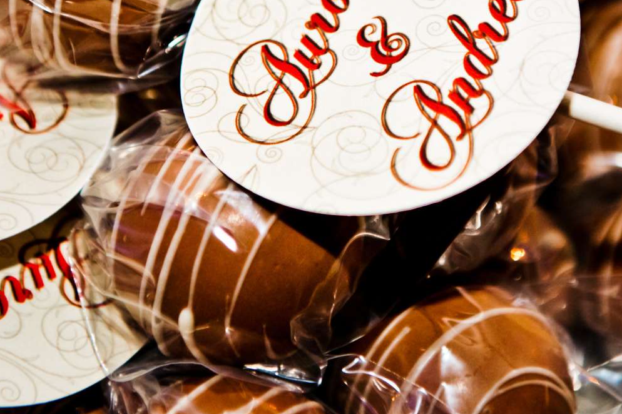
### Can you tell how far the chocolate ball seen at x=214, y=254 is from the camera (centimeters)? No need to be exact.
18 centimeters.

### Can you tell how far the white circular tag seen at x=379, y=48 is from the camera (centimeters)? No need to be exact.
19 centimeters.

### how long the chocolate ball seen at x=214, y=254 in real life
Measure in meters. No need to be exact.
0.03 meters.

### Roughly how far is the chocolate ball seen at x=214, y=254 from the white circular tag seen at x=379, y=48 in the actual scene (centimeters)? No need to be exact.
3 centimeters.

